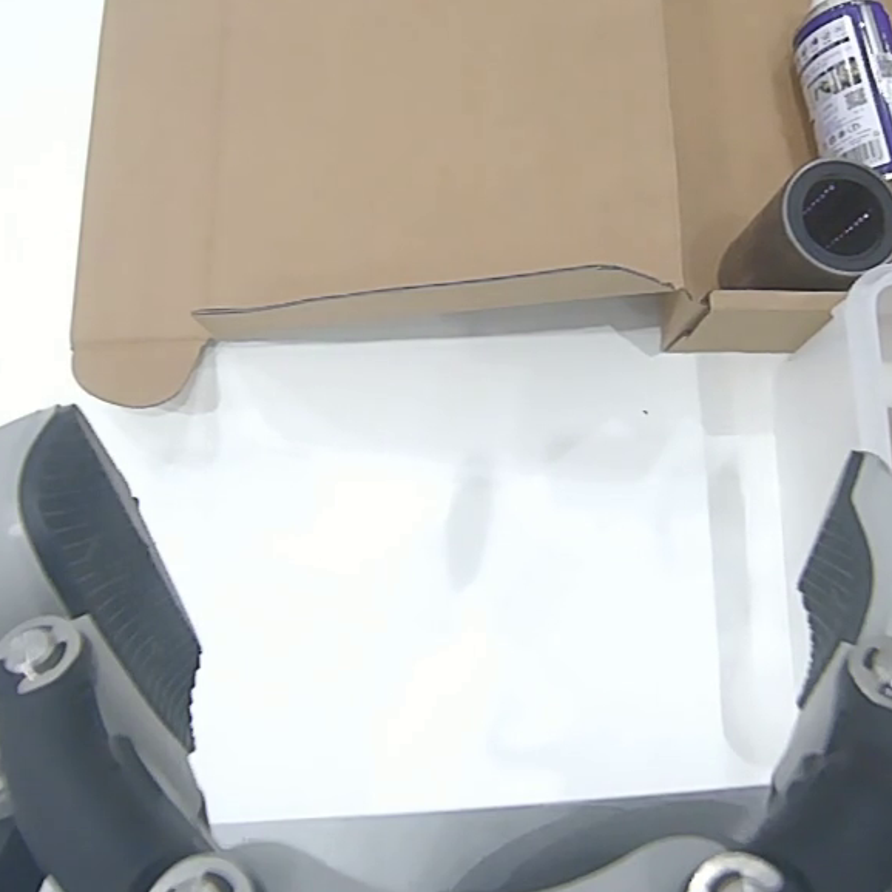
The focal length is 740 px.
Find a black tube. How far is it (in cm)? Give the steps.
Position in the image: (832, 224)
Edges: (809, 164), (809, 289)
Span in the image = 289 - 164 = 125 px
Physical span ~ 5.0 cm
Depth = focal length * physical span / span in the image = 740 * 5.0 / 125 = 29.6 cm
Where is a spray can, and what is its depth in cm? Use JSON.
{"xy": [852, 77], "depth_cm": 33.1}
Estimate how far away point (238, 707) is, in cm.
31.3
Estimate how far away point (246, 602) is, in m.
0.322
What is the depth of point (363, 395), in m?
0.340
